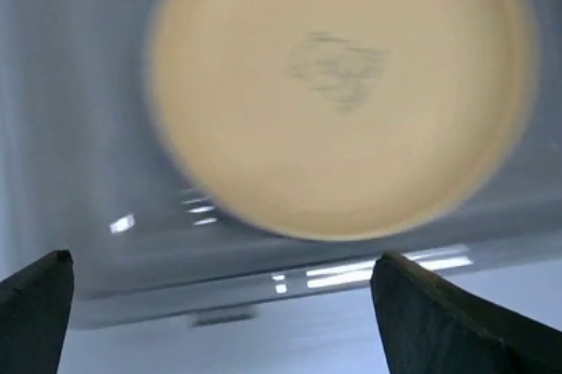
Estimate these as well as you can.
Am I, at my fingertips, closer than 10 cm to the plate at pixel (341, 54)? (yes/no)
No.
